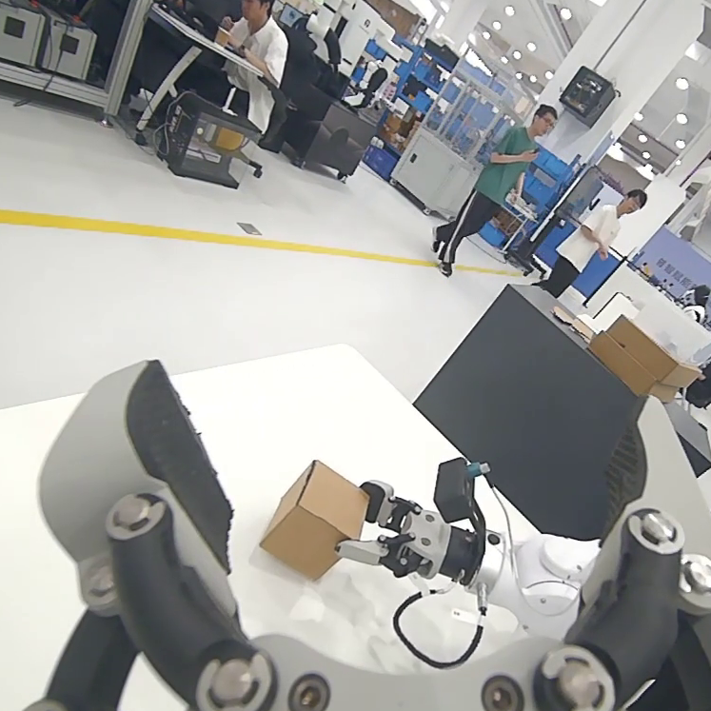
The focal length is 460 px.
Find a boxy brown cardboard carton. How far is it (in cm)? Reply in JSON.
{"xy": [322, 510], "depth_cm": 48.5}
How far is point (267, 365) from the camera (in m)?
0.79
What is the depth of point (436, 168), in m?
5.87
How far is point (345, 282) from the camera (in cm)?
298.1
